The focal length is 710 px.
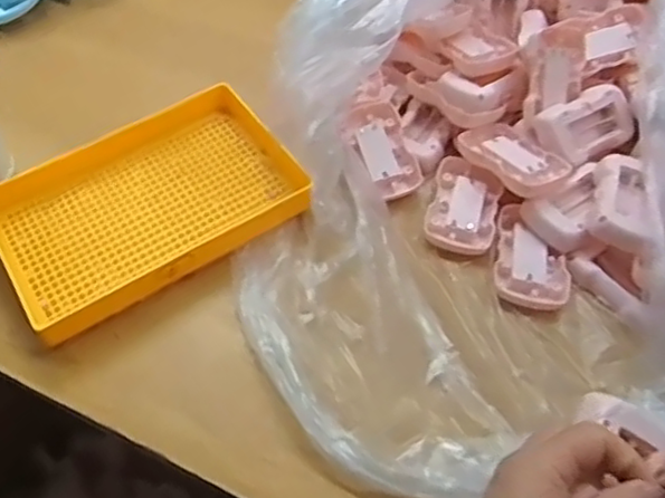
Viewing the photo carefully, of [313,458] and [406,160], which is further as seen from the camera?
[406,160]

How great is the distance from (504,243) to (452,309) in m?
0.080

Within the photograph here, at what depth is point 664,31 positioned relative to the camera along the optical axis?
61.9 cm

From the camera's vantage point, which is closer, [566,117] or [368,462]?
[368,462]

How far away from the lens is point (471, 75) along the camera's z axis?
0.655m

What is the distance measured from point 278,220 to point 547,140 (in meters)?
0.239

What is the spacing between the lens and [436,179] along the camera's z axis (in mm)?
639

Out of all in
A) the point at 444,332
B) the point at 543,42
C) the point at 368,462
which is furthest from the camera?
the point at 543,42

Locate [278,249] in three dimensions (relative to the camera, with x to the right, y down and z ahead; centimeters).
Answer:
(-4.5, 0.0, 58.7)

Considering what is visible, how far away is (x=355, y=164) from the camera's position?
604mm

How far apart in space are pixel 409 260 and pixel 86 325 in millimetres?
254

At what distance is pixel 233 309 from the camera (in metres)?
0.550

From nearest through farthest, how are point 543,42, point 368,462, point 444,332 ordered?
point 368,462 → point 444,332 → point 543,42

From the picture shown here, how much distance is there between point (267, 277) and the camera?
0.566 metres

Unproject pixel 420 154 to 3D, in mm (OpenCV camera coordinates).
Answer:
(77, -85, 641)

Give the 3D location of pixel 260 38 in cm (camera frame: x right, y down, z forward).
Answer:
(-7.5, -21.9, 71.7)

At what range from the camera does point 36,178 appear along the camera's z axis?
0.583m

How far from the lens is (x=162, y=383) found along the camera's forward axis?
511 mm

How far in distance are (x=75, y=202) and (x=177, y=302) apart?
13.4cm

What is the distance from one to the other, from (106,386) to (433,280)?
0.261 meters

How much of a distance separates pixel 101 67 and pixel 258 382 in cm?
39.8

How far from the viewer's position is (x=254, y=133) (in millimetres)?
644

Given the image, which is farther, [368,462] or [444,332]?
[444,332]
